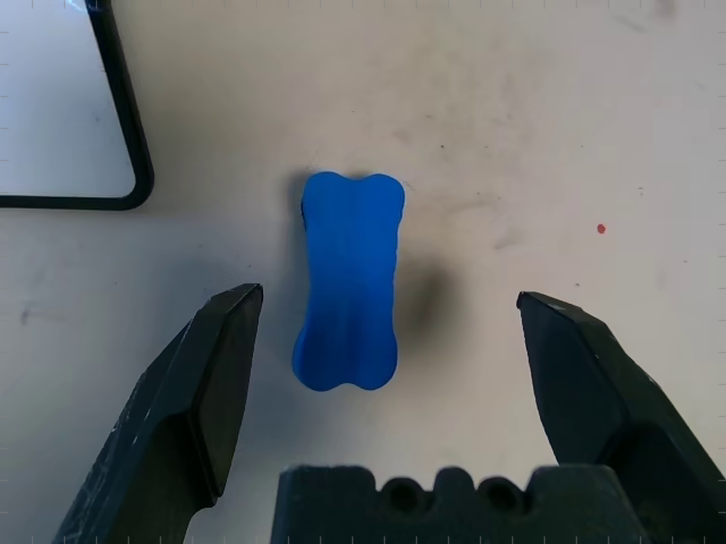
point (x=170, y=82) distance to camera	15.8 cm.
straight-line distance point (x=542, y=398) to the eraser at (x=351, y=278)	6.2 cm.
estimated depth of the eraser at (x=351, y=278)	13.6 cm.
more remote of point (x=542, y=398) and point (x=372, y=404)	Point (x=372, y=404).
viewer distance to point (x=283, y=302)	15.2 cm.
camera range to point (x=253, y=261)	15.4 cm.
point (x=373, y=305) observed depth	13.5 cm.
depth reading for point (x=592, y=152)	15.0 cm.
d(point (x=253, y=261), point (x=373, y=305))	4.7 cm.
